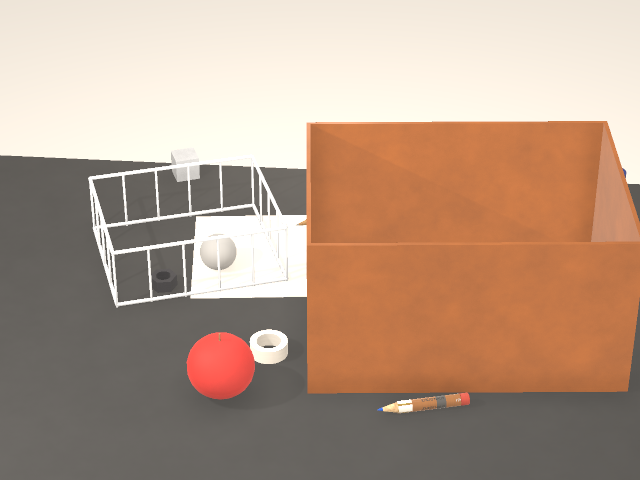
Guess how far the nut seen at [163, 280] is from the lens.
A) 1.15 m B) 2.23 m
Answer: B
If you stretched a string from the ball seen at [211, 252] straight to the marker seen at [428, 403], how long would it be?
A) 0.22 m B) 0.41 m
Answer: B
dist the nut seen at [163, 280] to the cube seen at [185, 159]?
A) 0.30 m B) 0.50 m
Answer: A
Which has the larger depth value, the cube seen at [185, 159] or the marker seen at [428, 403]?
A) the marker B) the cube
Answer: B
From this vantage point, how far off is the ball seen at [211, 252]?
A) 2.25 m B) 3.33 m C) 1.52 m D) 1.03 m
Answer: A
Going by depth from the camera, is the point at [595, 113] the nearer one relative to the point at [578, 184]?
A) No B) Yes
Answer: A
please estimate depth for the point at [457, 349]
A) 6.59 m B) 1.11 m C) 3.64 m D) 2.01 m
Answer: D
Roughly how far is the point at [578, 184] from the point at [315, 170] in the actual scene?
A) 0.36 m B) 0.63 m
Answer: A
